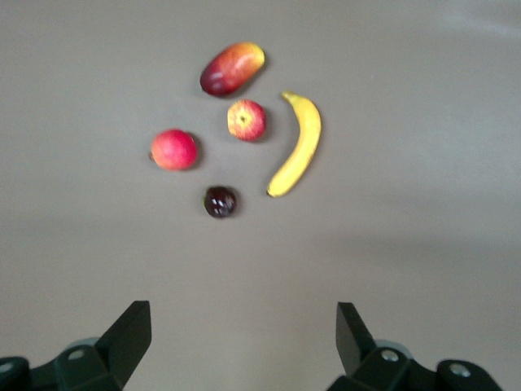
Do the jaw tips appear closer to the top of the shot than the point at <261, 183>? No.
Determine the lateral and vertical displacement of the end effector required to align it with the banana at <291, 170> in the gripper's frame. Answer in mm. The alignment correction needed for the banana at <291, 170> in the gripper's own frame is 60 mm right and 77 mm up.
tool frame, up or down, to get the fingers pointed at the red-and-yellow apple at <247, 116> In gripper coordinates, the vertical direction toward the red-and-yellow apple at <247, 116> is up.
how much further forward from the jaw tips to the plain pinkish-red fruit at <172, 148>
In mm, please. Estimated 392 mm.
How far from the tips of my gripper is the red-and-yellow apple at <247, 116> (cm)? Estimated at 41.7 cm.
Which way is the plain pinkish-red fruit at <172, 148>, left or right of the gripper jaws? It's left for the plain pinkish-red fruit at <172, 148>.
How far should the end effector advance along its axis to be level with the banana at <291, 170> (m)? The banana at <291, 170>: 0.401 m.
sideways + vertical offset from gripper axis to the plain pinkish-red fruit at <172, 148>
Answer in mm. The gripper should go 146 mm left and 115 mm up.
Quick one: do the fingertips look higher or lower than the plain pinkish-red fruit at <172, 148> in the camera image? The fingertips are lower in the camera image.
